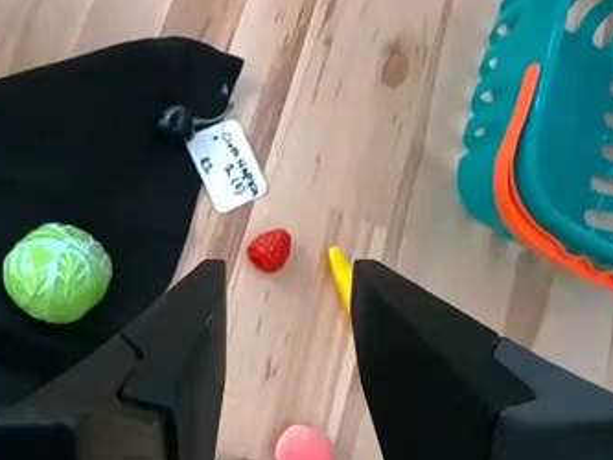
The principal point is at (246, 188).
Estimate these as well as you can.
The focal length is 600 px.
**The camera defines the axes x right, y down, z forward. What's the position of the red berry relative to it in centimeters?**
(1.3, 3.6, 34.4)

